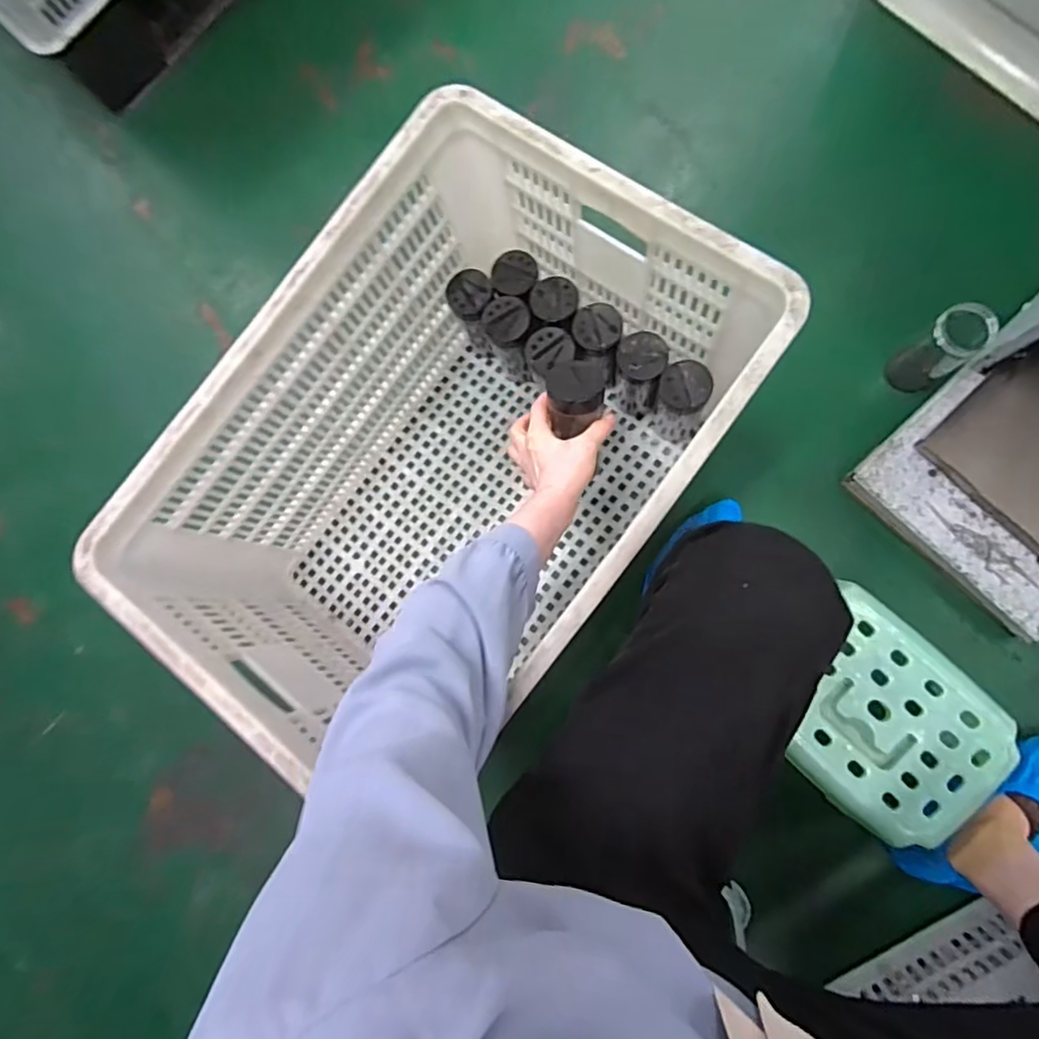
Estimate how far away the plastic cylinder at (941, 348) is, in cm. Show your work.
Endpoints: (896, 390), (988, 306)
Physical size ≈ 15.5 cm
Size in pixels = √((988 - 896)² + (390 - 306)²) = 125 px
Focal length ≈ 590 px
Distance from the camera = focal length × physical size / size in pixels = 590 × 15.5 / 125 = 73.2 cm
